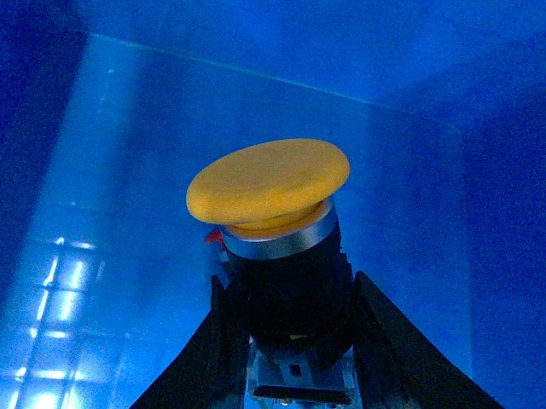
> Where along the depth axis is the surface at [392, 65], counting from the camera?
23.6 cm
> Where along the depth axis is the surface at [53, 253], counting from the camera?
19.9 cm
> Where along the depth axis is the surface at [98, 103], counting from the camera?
22.5 cm
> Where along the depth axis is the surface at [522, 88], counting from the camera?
22.5 cm
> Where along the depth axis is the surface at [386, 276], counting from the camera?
24.2 cm
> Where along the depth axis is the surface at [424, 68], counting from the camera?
23.4 cm
